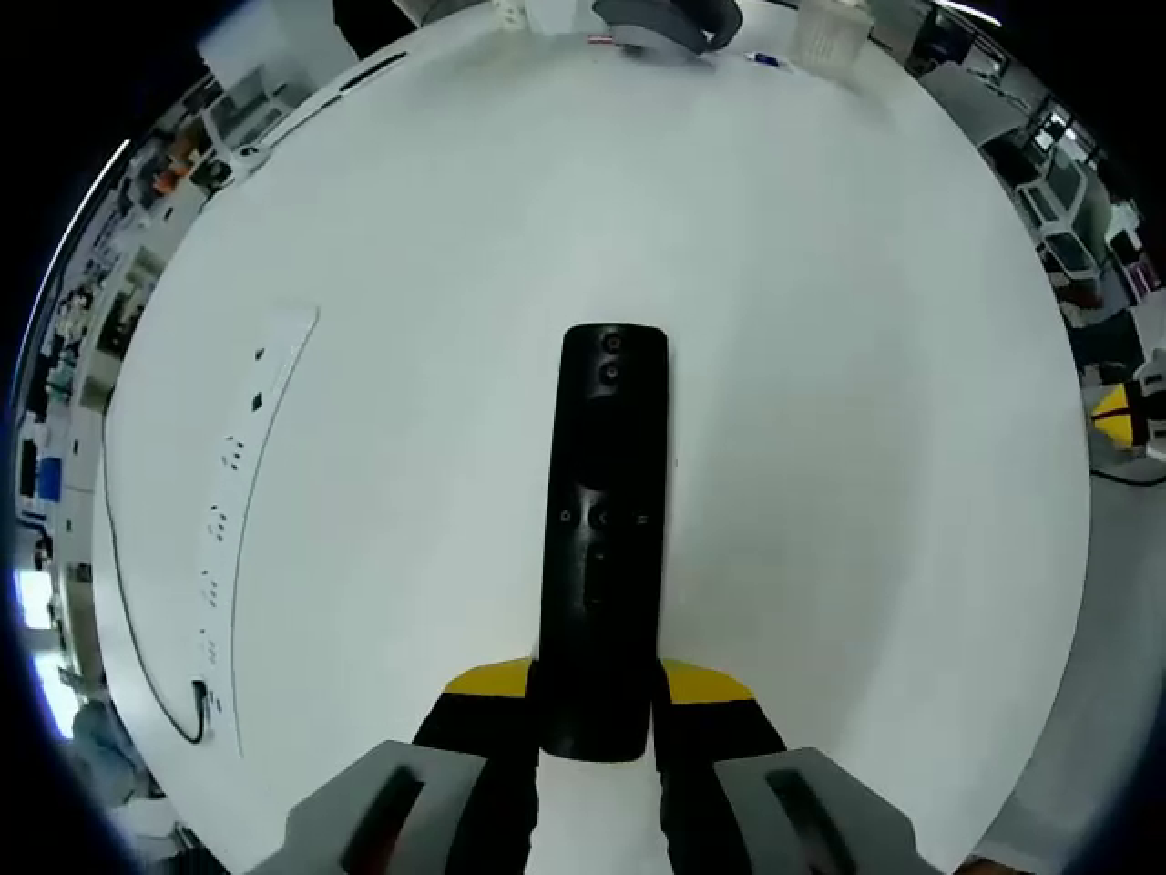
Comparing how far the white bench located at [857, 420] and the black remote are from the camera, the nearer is the black remote.
